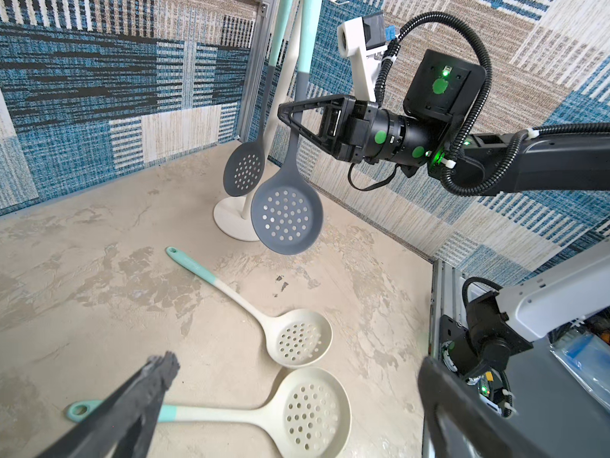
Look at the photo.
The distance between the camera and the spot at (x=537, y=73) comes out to 0.508 metres.
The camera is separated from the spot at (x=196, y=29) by 0.550 metres.
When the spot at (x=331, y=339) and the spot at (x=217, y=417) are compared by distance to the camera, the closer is the spot at (x=217, y=417).
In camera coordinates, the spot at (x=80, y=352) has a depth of 0.310 metres.
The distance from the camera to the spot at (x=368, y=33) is 0.276 metres.
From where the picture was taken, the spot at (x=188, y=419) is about 0.298 metres away.
